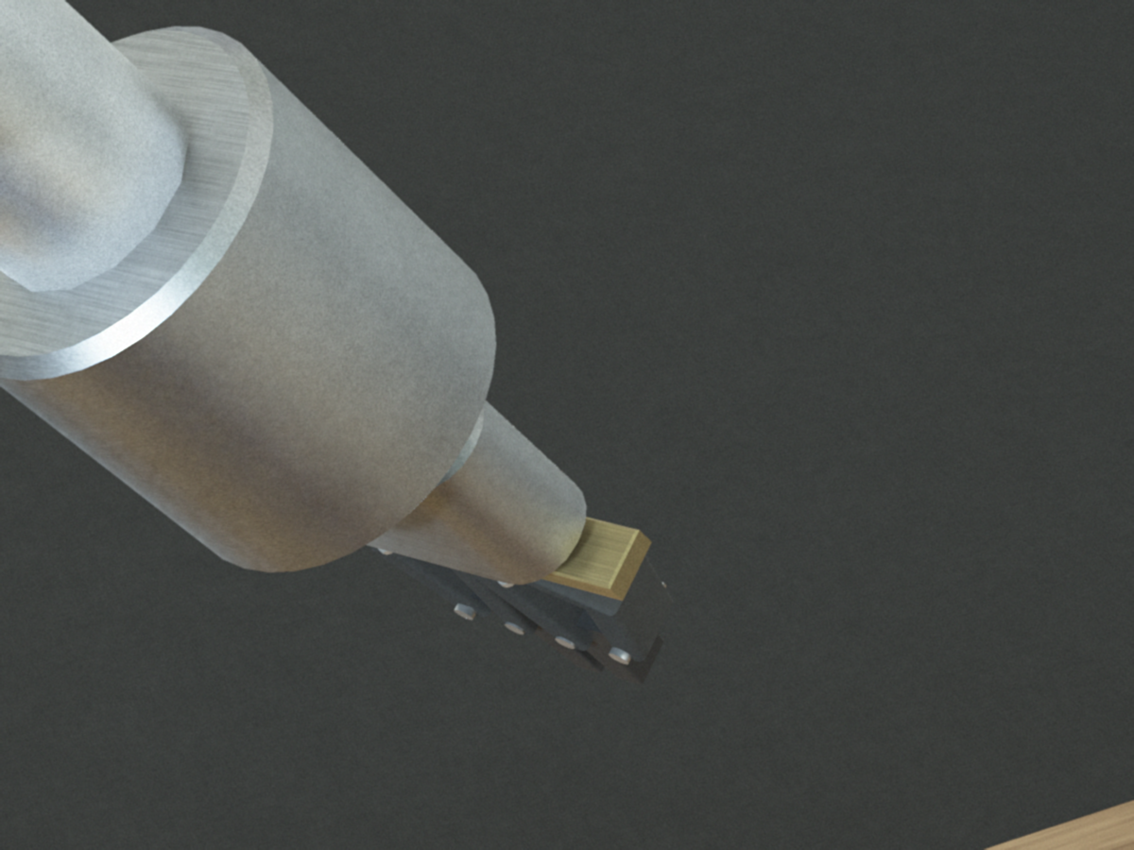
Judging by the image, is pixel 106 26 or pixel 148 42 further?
pixel 106 26

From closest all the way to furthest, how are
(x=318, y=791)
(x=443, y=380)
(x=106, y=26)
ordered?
(x=443, y=380) < (x=318, y=791) < (x=106, y=26)

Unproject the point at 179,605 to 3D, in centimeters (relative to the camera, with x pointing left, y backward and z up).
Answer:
(34.2, -279.0, -16.0)

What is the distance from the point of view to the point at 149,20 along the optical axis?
12.951 feet

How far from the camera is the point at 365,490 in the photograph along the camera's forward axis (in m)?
0.577

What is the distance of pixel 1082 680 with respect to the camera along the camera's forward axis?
104.75 inches

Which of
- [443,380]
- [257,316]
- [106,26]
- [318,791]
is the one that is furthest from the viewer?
[106,26]

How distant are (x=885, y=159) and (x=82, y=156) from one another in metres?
3.066

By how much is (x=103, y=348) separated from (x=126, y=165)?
0.031 metres

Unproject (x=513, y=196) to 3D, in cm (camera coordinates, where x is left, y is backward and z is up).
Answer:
(5.9, -348.9, 25.2)

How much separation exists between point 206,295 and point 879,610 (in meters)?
2.256

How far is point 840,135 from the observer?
360.9cm

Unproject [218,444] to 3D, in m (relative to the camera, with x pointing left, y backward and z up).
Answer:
(0.061, -0.558, -0.003)

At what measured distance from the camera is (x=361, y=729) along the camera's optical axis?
262.2 cm

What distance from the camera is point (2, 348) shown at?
54.8cm

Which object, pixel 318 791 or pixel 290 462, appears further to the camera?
pixel 318 791

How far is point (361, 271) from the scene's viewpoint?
560mm

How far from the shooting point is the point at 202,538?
0.595 metres

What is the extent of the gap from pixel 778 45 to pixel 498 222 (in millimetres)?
572

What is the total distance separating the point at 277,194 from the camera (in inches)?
21.33

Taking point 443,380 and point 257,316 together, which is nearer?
point 257,316

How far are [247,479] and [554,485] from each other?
0.238 feet

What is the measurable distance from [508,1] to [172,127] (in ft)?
11.358
